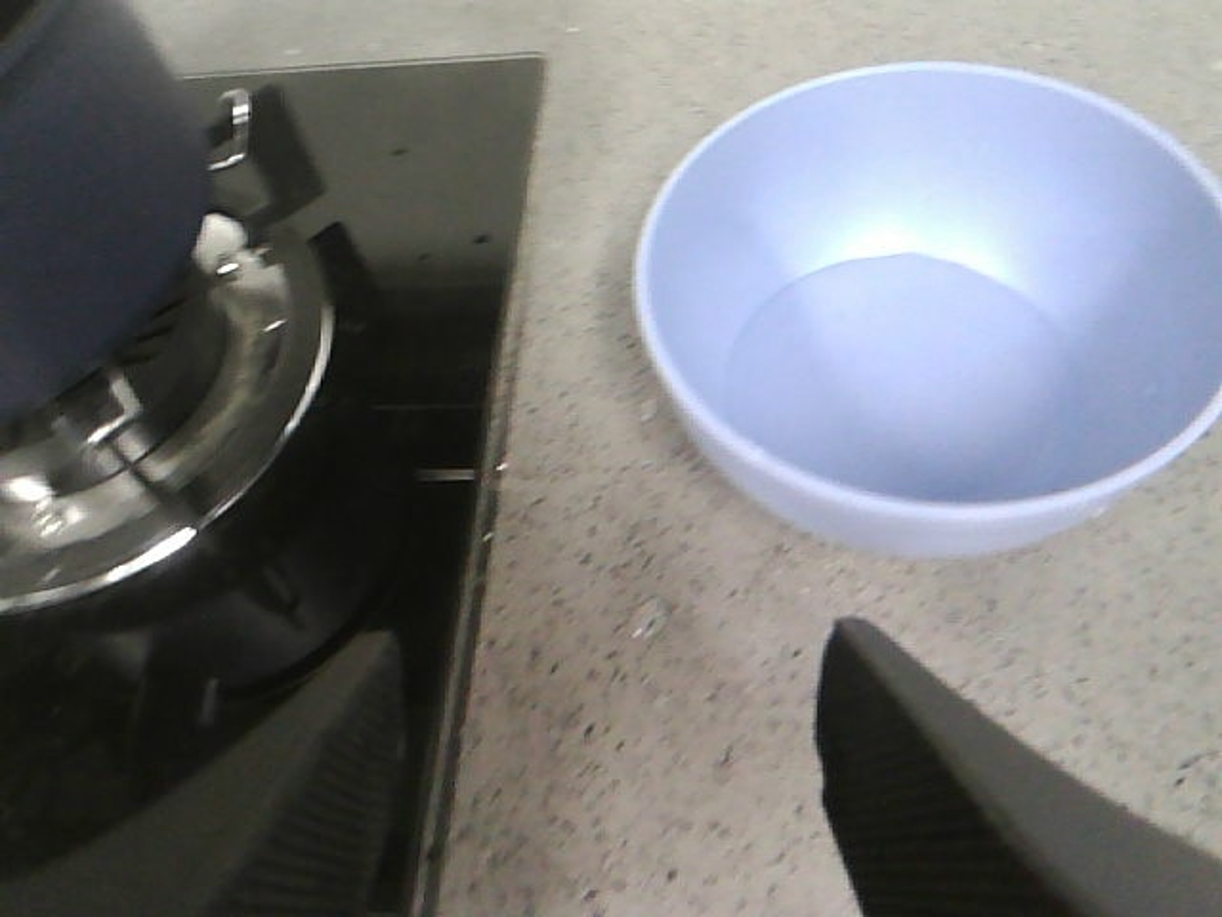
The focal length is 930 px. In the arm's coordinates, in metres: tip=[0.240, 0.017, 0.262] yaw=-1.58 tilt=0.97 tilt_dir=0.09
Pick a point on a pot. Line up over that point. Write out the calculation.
Pot: at (77, 191)
Spot straight below the gripper: (708, 884)
Gap right in the image ~ -0.130 m
Gap up in the image ~ 0.140 m
Image right, in the arm's axes = (cos(yaw), sin(yaw)) = (cos(-1.58), sin(-1.58)) = (-0.009, -1.000)
Image up, in the arm's axes = (-sin(yaw), cos(yaw)) = (1.000, -0.009)
Move = gap right * image right + gap up * image up = -0.130 * (-0.009, -1.000) + 0.140 * (1.000, -0.009) = (0.141, 0.129) m
Target = tip + move = (0.240, 0.017) + (0.141, 0.129) = (0.381, 0.146) m
Length of the move = sqrt(0.141**2 + 0.129**2) = 0.191 m
Lined up before moving (within 0.02 m)? 0.191 >= 0.02, so no
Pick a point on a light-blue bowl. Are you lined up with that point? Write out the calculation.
Light-blue bowl: at (936, 308)
Spot straight below the gripper: (708, 884)
Gap right in the image ~ 0.089 m
Gap up in the image ~ 0.163 m
Image right, in the arm's axes = (cos(yaw), sin(yaw)) = (cos(-1.58), sin(-1.58)) = (-0.009, -1.000)
Image up, in the arm's axes = (-sin(yaw), cos(yaw)) = (1.000, -0.009)
Move = gap right * image right + gap up * image up = 0.089 * (-0.009, -1.000) + 0.163 * (1.000, -0.009) = (0.162, -0.090) m
Target = tip + move = (0.240, 0.017) + (0.162, -0.090) = (0.402, -0.073) m
Length of the move = sqrt(0.162**2 + (-0.090)**2) = 0.185 m
Lined up (within 0.02 m)? 0.185 >= 0.02, so no
